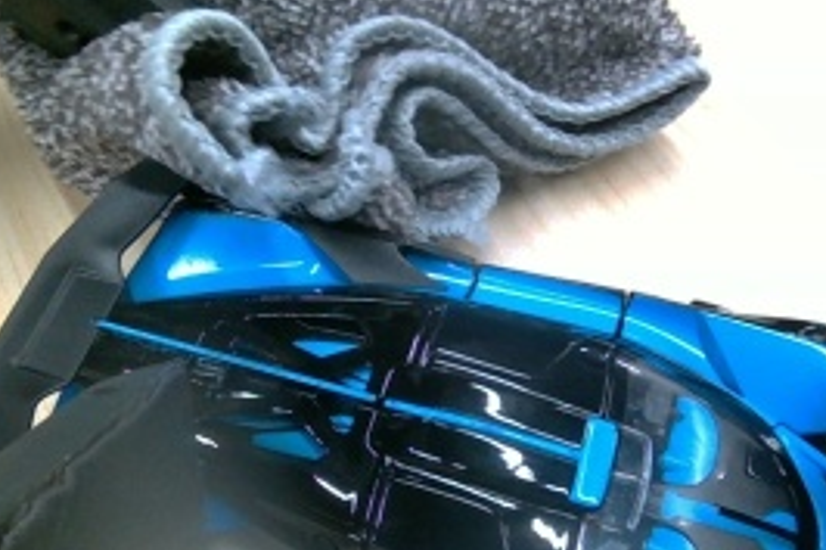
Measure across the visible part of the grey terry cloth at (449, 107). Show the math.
Real size ≈ 12.1 cm
Edges: (23, 107), (684, 107)
Size in the image = 684 - 23 = 661 px
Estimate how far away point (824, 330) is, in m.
0.101
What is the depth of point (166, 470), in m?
0.074
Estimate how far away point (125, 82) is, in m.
0.098
